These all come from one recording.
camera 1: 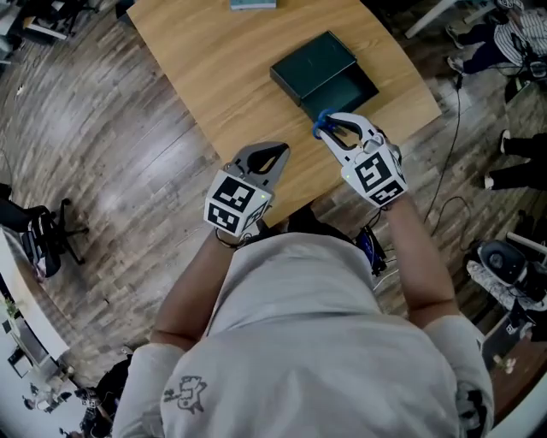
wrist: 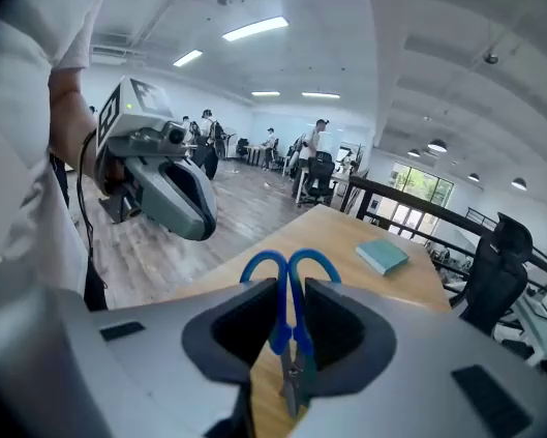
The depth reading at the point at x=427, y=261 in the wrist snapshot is 2.0 feet.
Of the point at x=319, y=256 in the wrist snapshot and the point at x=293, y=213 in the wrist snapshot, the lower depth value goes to the point at x=319, y=256 in the wrist snapshot.
